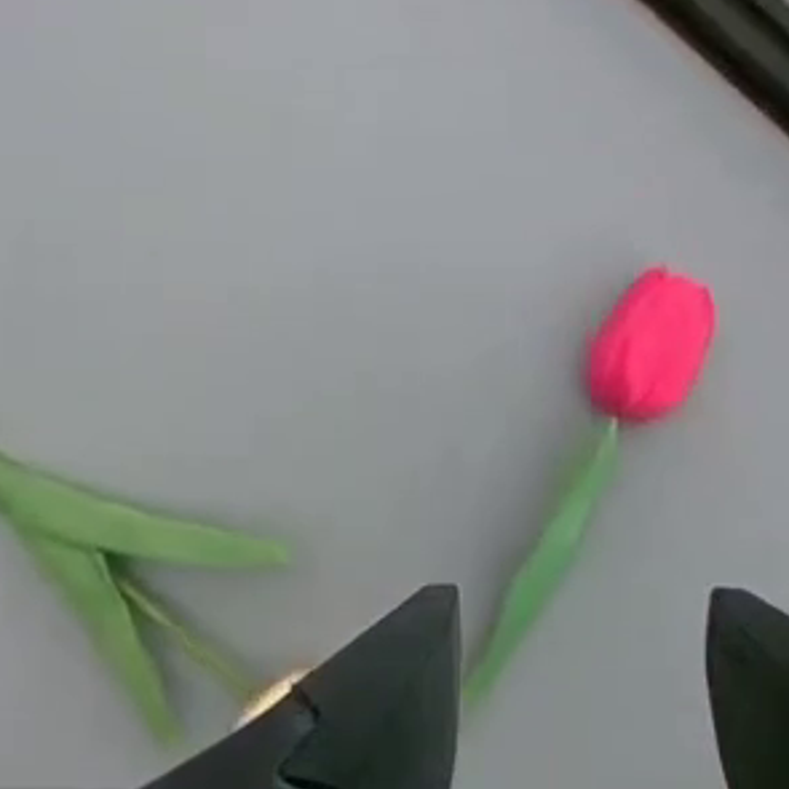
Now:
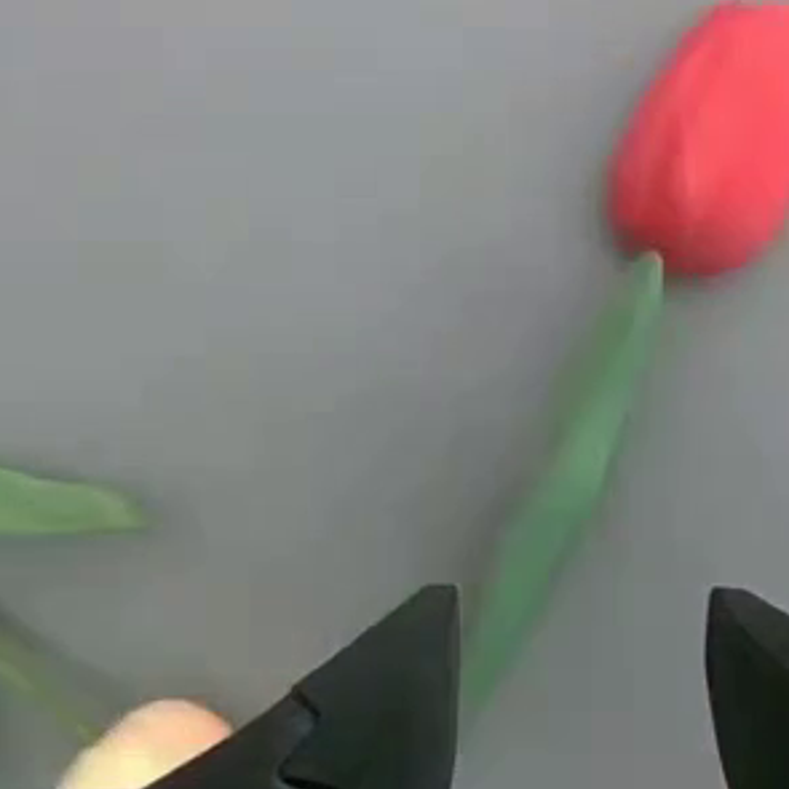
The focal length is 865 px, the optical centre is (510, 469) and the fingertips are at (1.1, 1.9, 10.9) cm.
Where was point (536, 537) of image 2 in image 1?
[534, 576]
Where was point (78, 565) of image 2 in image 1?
[250, 587]
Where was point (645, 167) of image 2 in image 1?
[607, 366]
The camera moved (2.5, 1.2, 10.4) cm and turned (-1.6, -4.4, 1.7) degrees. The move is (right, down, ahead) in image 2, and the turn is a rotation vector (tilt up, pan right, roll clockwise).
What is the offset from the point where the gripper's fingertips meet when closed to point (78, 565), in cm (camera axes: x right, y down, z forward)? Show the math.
Match in image 1: (250, 587)
Lens distortion: small
With the camera's turn undone = (250, 587) rotated by (1.6, 4.4, -1.7) degrees = (325, 567)
Disparity in x = 325 - 78 = 247 px
Pixels from centre = 325 - 510 = -185 px
Depth = (focal length * move right - pixels from centre * move ahead) / disparity = (865 * 2.5 - (-185) * 10.4) / 247 = (2162.5 - (-1924)) / 247 = 4086.5 / 247 = 16.5 cm
Right of the camera = (x - centre x) * depth / focal length = (78 - 510) * 16.5 / 865 = -8.2 cm
Down from the camera = (y - centre y) * depth / focal length = (565 - 469) * 16.5 / 865 = 1.8 cm
From the fingertips = (right, down, depth) - fingertips = (-8.2, 1.8, 16.5) - (1.1, 1.9, 10.9) = (-9.3, -0.1, 5.6) cm
Between the fingers? no
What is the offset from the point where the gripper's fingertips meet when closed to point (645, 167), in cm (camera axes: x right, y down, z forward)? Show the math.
Match in image 1: (607, 366)
Lens distortion: small
With the camera's turn undone = (607, 366) rotated by (1.6, 4.4, -1.7) degrees = (672, 336)
Disparity in y = 336 - 167 = 169 px
Pixels from centre = 336 - 469 = -133 px
Depth = (focal length * move down - pixels from centre * move ahead) / disparity = (865 * 1.2 - (-133) * 10.4) / 169 = (1038 - (-1383.2)) / 169 = 2421.2 / 169 = 14.3 cm
Right of the camera = (x - centre x) * depth / focal length = (645 - 510) * 14.3 / 865 = 2.2 cm
Down from the camera = (y - centre y) * depth / focal length = (167 - 469) * 14.3 / 865 = -5.0 cm
From the fingertips = (right, down, depth) - fingertips = (2.2, -5.0, 14.3) - (1.1, 1.9, 10.9) = (1.1, -6.9, 3.4) cm
Between the fingers? no
